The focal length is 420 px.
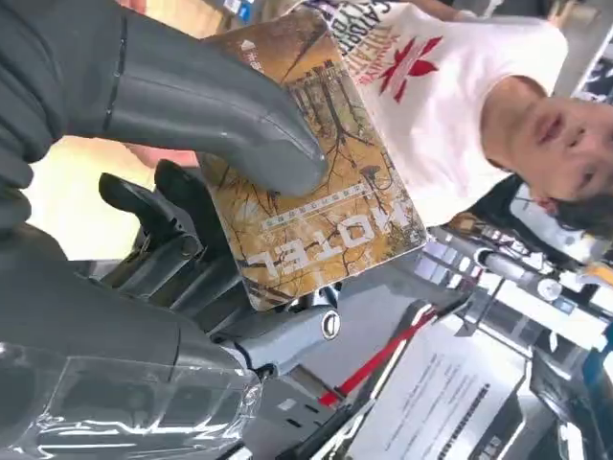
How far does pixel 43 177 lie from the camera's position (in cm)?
46.1

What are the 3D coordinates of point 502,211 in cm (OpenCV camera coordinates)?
(82.0, -7.8, 171.9)

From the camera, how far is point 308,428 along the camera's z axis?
3.661 feet

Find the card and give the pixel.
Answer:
[319, 184]

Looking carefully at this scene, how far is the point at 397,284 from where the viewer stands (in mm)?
3324

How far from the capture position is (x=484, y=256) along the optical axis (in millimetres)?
1732

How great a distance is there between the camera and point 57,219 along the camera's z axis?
501mm

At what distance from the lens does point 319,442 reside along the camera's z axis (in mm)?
1054

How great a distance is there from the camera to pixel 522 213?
166.0 cm

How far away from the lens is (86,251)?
561 mm
